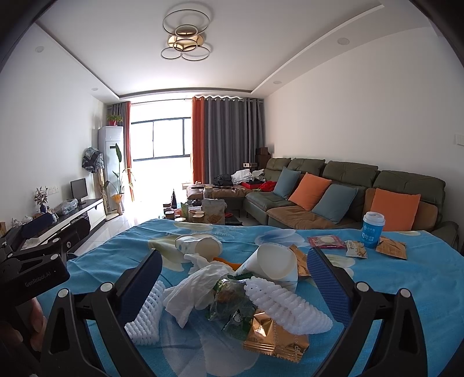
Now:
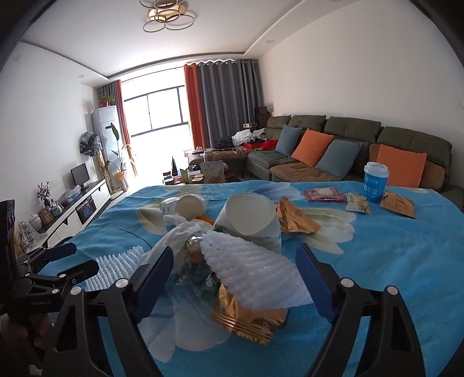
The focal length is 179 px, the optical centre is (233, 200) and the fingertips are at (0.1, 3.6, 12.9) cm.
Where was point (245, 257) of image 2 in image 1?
[282, 297]
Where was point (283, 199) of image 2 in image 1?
[292, 246]
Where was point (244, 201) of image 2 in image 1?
[270, 250]
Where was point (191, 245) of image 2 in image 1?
[224, 286]
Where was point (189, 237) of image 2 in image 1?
[220, 279]
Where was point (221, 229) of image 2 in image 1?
[251, 273]
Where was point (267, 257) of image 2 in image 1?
[294, 297]
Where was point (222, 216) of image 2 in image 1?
[252, 263]
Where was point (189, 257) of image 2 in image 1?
[219, 296]
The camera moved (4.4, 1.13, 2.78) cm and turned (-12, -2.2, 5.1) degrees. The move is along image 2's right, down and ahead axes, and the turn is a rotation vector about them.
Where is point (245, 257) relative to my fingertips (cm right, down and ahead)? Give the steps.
Same point in image 1: (282, 297)
Lens distortion: too large to triangulate
Estimated depth ≈ 11.4 cm
Right of the camera = (x - centre x) × depth / focal length = (245 - 233) × 11.4 / 179 = 0.8 cm
Down from the camera = (y - centre y) × depth / focal length = (257 - 200) × 11.4 / 179 = 3.6 cm
From the fingertips = (right, down, depth) - fingertips = (0.8, 3.6, 11.4) - (0.1, 3.6, 12.9) = (0.7, 0.0, -1.5) cm
Between the fingers? yes
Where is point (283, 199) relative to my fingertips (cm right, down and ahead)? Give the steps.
Same point in image 1: (292, 246)
Lens distortion: too large to triangulate
Estimated depth ≈ 29.6 cm
Right of the camera ≈ 8.5 cm
Down from the camera ≈ -0.3 cm
From the fingertips = (right, down, depth) - fingertips = (8.5, -0.3, 29.6) - (0.1, 3.6, 12.9) = (8.4, -3.9, 16.7) cm
Between the fingers? no
